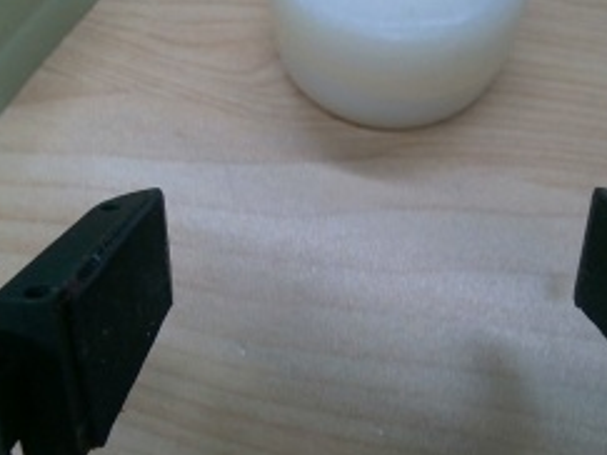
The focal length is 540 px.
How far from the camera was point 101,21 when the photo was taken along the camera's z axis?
174 mm

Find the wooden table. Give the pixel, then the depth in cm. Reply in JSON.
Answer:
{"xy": [400, 276], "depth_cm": 12.9}

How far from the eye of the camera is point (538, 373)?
0.118m

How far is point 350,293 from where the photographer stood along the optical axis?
12.8cm

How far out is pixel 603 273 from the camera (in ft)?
0.288

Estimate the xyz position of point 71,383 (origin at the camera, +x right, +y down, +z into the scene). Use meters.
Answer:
(-0.027, 0.018, 0.066)

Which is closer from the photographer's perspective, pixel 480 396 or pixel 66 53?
pixel 480 396

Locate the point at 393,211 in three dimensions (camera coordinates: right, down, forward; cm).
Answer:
(2.3, -0.4, 13.7)

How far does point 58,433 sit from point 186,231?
0.245 feet

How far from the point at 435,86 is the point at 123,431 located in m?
0.104

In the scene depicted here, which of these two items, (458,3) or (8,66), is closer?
(458,3)

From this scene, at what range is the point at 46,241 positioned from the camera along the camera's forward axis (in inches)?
5.49

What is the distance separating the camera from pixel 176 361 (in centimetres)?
12.4

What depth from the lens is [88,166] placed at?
14.9cm

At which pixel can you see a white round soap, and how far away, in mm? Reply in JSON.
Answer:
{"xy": [400, 6], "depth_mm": 120}

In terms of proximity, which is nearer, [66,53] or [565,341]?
[565,341]

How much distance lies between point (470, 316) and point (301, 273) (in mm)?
41

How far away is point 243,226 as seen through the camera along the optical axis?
0.452ft

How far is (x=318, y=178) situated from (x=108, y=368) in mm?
81
